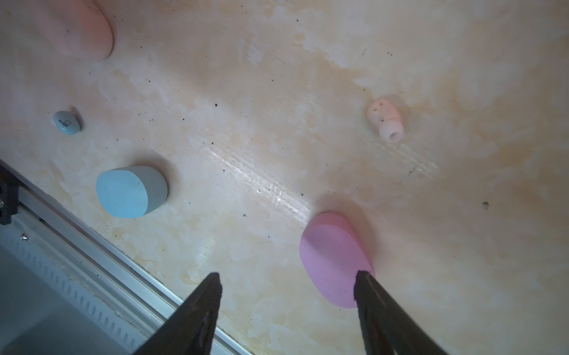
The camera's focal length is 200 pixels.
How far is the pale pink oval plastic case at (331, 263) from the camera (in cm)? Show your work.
True size ≈ 4.1 cm
Opposite edges: (308, 275), (363, 248)
Size in the image = √((363 − 308)² + (275 − 248)²) = 61 px
Depth = focal length × true size / size in the image = 200 × 4.1 / 61 = 13.4 cm
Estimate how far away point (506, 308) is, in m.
0.131
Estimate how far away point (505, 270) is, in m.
0.127
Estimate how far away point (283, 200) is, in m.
0.157
